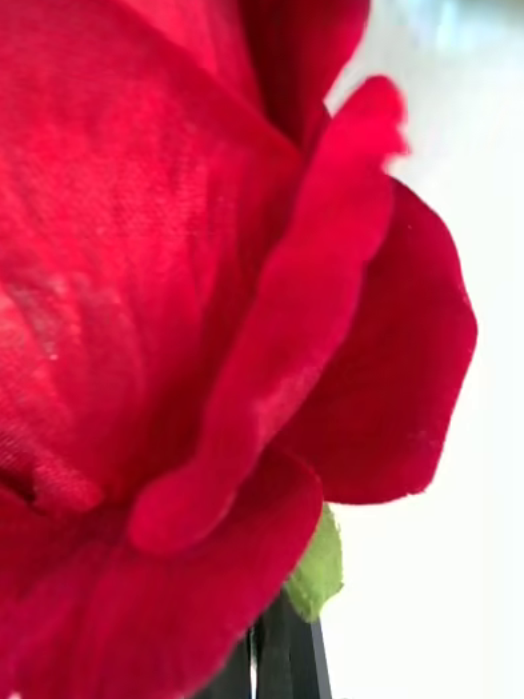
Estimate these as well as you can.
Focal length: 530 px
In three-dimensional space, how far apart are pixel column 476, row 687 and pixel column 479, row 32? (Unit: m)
The vector from pixel column 476, row 687 to pixel column 479, row 32 has a length of 0.175 metres.
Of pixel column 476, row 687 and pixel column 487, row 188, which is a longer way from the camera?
Of pixel column 476, row 687 and pixel column 487, row 188, the one sitting further away is pixel column 476, row 687.
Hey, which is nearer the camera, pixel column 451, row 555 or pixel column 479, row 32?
Weighing pixel column 451, row 555 against pixel column 479, row 32 for camera distance, the nearer is pixel column 479, row 32.
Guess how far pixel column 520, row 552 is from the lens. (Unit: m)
The depth of pixel column 520, row 552 is 0.144 metres.
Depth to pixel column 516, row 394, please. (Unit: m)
From where the picture was taken, pixel column 516, row 394 is about 0.134 metres away.
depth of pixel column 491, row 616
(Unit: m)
The camera sees pixel column 491, row 616 at a depth of 0.149 metres.
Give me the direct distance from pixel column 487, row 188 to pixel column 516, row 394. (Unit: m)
distance from pixel column 487, row 188 to pixel column 516, row 394 is roughly 0.052 metres
